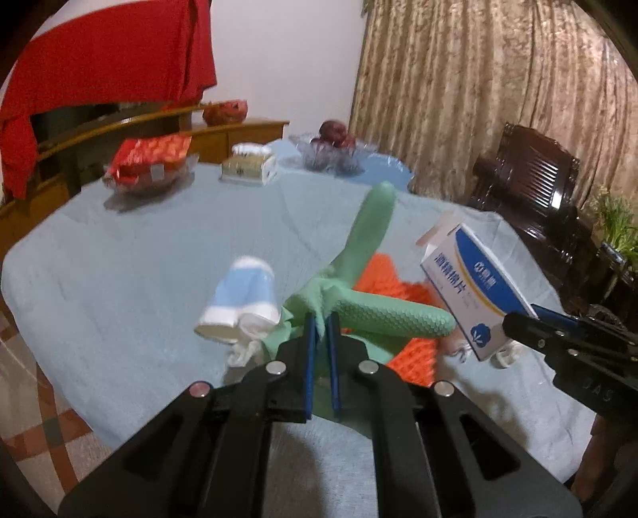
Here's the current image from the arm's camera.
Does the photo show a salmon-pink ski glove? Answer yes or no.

no

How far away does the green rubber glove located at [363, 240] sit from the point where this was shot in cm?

12.7

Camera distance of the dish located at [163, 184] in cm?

43.8

